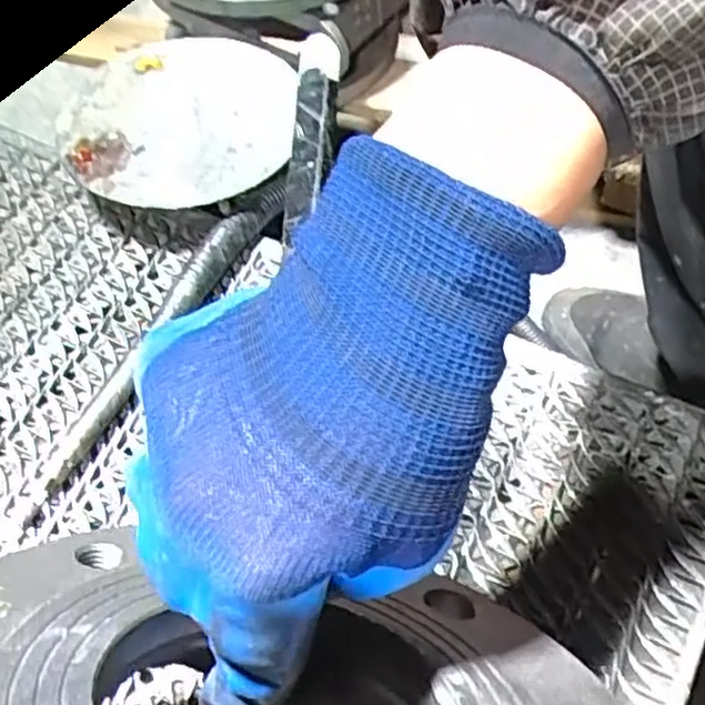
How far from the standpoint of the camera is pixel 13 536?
400 millimetres

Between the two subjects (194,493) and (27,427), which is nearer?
(194,493)

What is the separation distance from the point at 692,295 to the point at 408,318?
30.9 centimetres

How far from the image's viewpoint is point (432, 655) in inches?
9.38

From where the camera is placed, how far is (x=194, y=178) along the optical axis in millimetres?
460

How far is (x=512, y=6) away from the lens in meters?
0.180

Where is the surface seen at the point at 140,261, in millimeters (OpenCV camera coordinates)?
(-138, -59, 492)

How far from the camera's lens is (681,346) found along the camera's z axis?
50.6 cm

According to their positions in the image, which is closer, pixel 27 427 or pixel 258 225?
pixel 27 427

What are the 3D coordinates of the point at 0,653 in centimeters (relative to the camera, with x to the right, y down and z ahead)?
(-9.2, 7.9, 19.7)

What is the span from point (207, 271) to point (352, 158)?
28.8 centimetres

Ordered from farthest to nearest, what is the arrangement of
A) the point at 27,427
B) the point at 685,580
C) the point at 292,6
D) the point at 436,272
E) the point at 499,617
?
1. the point at 292,6
2. the point at 27,427
3. the point at 685,580
4. the point at 499,617
5. the point at 436,272

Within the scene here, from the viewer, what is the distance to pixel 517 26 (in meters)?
0.179

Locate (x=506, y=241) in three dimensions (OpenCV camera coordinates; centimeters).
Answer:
(3.5, -2.5, 17.1)

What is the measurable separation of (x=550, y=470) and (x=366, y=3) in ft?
1.293

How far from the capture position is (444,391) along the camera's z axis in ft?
0.580

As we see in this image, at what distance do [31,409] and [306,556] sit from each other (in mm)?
318

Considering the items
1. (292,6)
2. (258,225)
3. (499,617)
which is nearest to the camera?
(499,617)

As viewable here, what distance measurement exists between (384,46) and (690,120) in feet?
1.650

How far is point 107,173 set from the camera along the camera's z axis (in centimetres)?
46.5

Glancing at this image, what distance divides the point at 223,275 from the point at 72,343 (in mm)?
101

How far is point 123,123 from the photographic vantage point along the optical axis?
0.485 metres

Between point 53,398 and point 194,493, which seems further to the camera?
point 53,398
